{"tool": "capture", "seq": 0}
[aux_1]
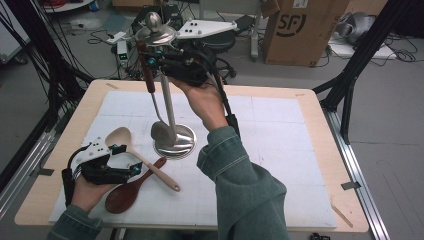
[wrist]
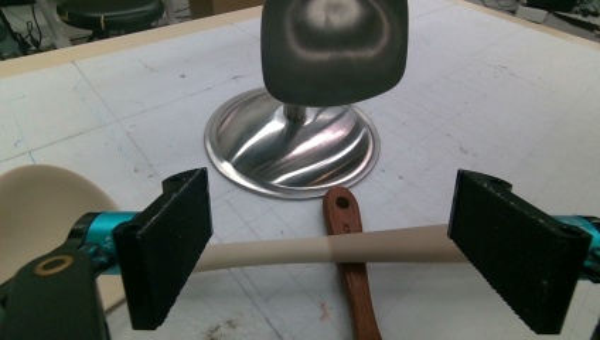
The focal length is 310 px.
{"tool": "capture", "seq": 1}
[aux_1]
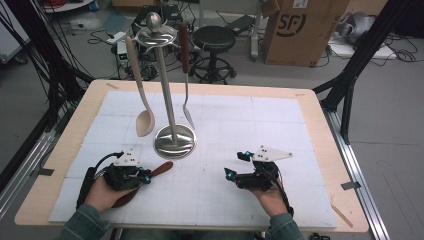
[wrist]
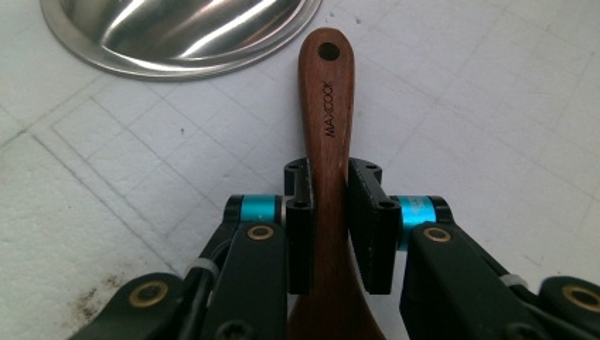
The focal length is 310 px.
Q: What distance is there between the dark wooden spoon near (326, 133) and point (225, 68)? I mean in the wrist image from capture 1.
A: 68 millimeters
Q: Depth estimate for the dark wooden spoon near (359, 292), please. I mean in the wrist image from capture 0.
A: 162 millimeters
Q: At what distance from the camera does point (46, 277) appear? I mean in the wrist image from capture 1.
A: 105 millimeters
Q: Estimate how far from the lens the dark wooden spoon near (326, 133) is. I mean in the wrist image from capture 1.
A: 101 millimeters
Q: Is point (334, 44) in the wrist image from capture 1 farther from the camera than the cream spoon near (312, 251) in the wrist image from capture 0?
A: no
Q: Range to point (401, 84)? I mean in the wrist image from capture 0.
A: 340 millimeters
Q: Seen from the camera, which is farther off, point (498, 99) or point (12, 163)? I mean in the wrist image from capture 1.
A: point (498, 99)
